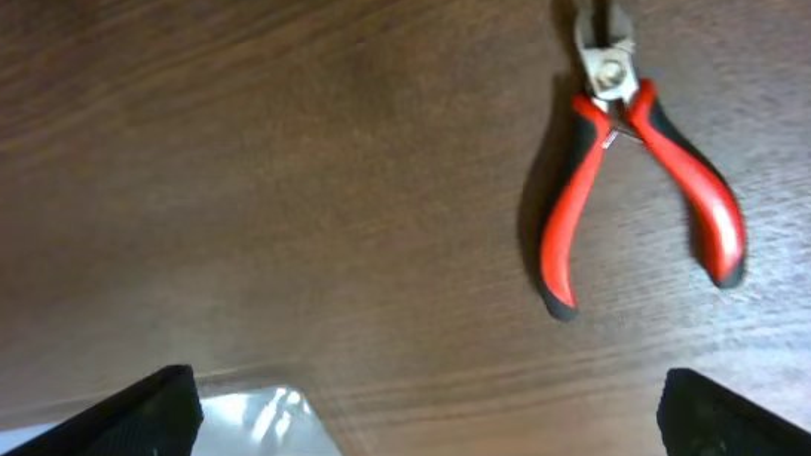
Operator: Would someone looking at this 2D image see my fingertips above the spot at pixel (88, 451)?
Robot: yes
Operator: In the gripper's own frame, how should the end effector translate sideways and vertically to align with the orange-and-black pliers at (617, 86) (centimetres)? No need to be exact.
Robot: 6 to the right; 5 up
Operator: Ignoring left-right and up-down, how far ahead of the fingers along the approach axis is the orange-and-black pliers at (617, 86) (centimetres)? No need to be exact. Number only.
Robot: 8
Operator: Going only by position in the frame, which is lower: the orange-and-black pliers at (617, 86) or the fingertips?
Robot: the fingertips
